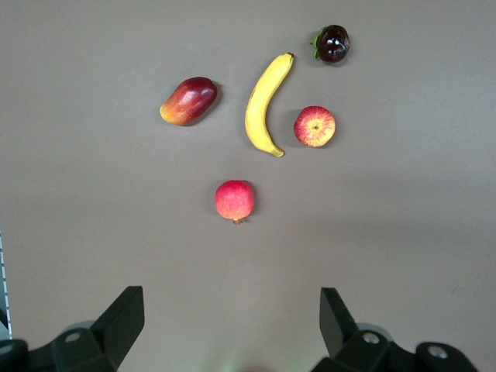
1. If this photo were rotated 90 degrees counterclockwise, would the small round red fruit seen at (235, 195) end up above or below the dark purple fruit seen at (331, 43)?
below
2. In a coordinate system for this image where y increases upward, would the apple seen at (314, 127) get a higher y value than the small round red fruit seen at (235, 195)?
yes
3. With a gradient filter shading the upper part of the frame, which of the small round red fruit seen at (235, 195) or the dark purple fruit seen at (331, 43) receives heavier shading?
the dark purple fruit
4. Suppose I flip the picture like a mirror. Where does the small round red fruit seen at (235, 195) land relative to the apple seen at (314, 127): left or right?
right
